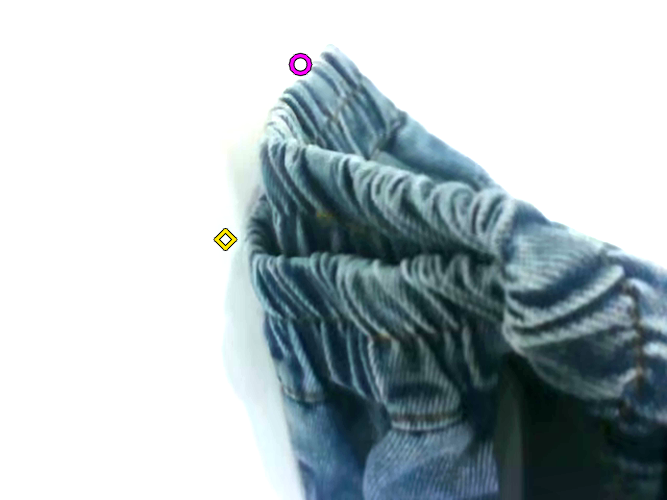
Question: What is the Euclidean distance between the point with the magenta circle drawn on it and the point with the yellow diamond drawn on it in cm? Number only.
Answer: 8.4

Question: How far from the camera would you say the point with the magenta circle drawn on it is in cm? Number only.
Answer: 27.1

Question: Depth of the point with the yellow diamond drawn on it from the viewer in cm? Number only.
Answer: 24.4

